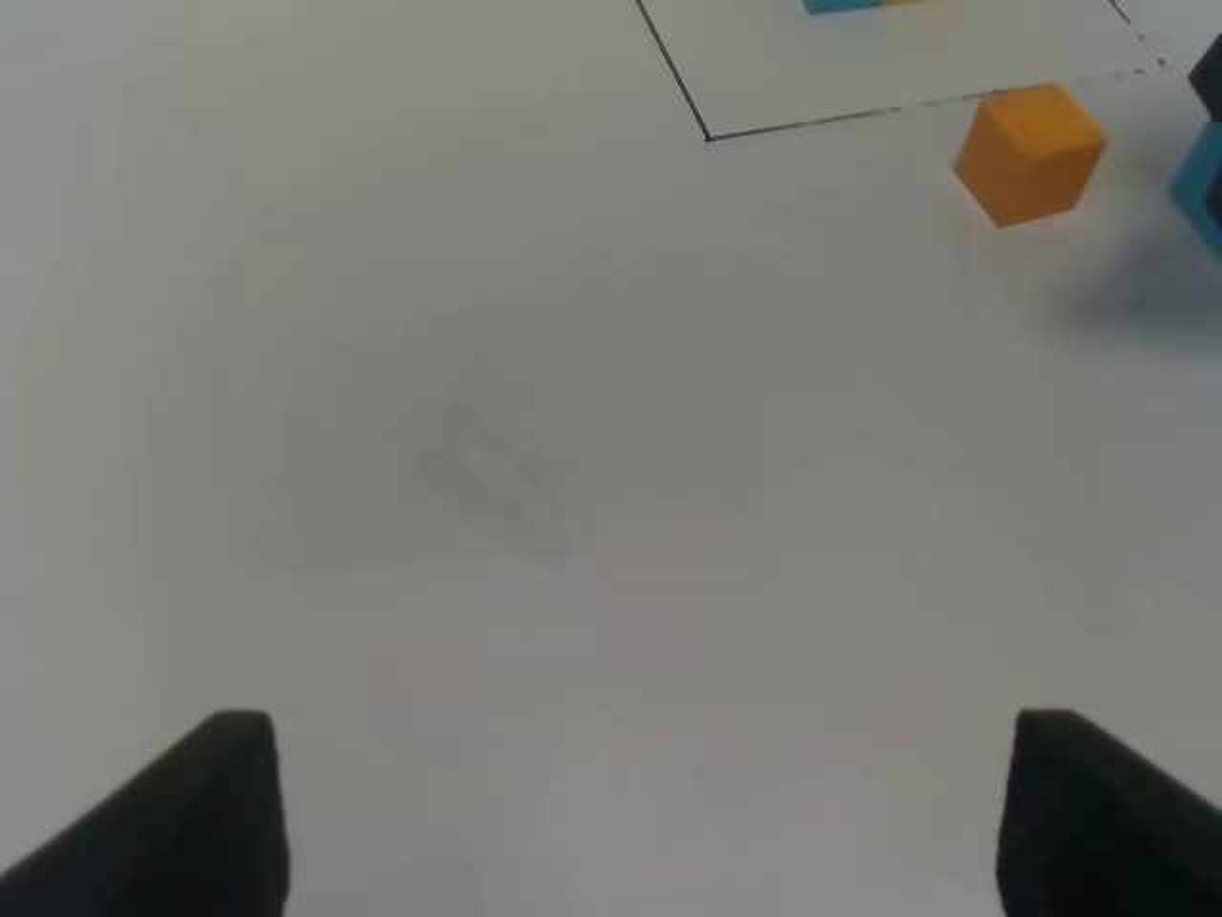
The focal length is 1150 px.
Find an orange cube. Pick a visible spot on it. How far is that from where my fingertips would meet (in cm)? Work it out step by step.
Where the fingertips would meet: pixel (653, 748), depth ~ 12.4 cm
Orange cube: pixel (1032, 155), depth ~ 47.0 cm
Ahead = object depth - fingertip depth = 47.0 - 12.4 = 34.6 cm
Right of the fingertips ~ 16.2 cm
Down from the fingertips ~ -15.5 cm
Total distance = sqrt(ahead**2 + right**2 + down**2) = sqrt(34.6**2 + 16.2**2 + (-15.5)**2) = 41.2 cm
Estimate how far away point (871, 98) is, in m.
0.54
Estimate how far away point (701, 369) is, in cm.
44.5
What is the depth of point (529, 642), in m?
0.38
